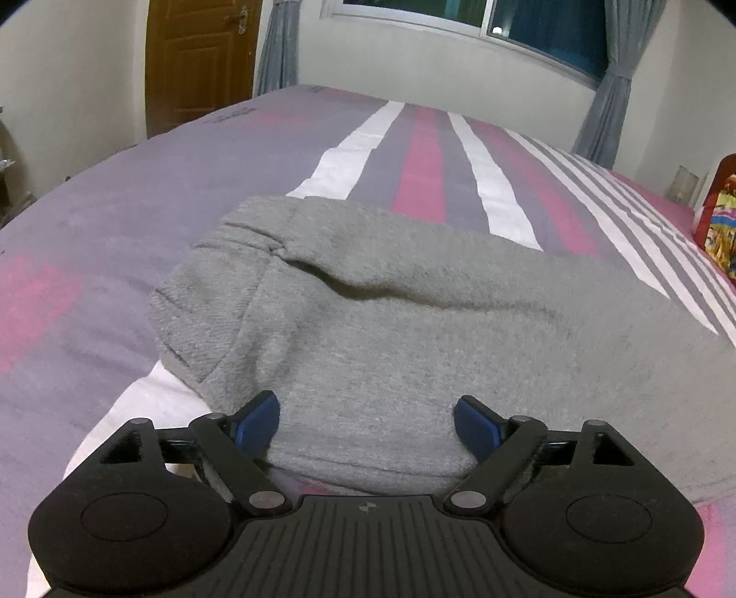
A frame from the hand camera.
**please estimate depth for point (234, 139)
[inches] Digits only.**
17.0

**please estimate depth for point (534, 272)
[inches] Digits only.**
9.6

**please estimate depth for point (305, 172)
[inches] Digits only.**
14.2

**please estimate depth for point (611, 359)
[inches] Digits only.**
7.7

